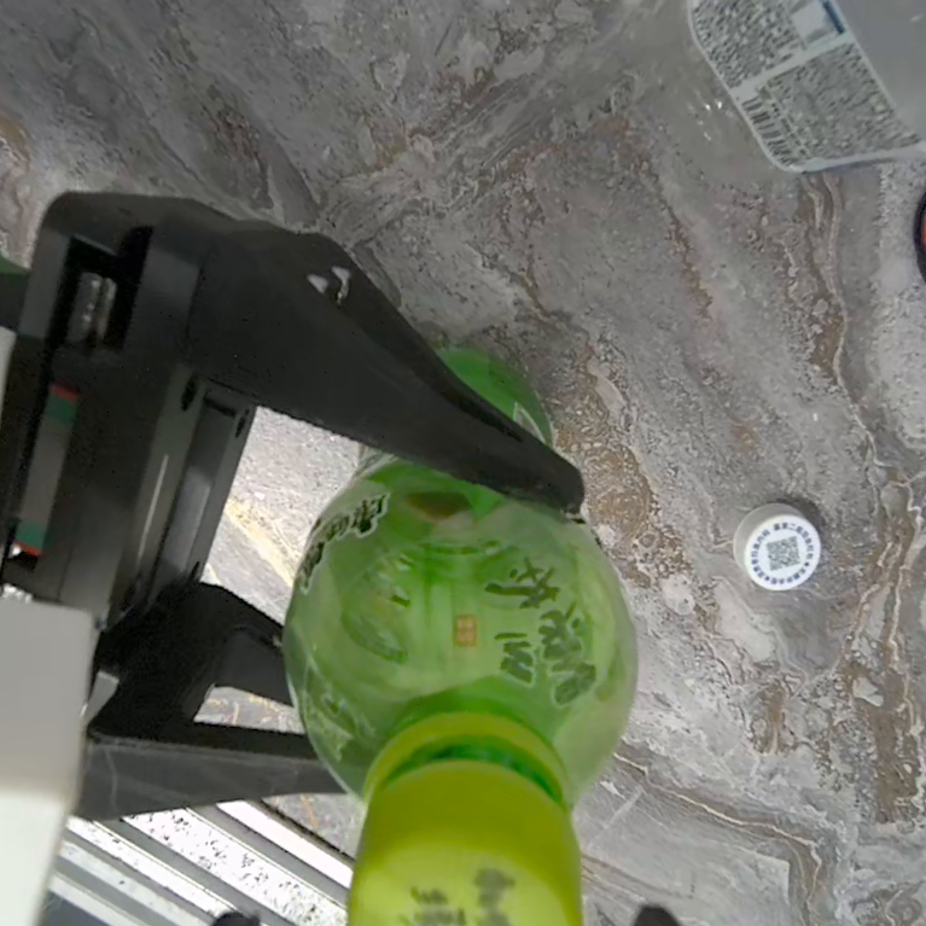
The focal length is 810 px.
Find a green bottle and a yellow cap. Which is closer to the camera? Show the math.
Green bottle: pixel (455, 625), depth ~ 12.7 cm
Yellow cap: pixel (464, 897), depth ~ 9.6 cm
Compare the depths: 9.6 < 12.7
Answer: yellow cap
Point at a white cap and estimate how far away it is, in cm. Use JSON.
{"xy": [778, 546], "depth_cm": 31.2}
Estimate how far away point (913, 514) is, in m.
0.322
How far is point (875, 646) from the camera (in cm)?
33.6
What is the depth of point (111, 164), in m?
0.285
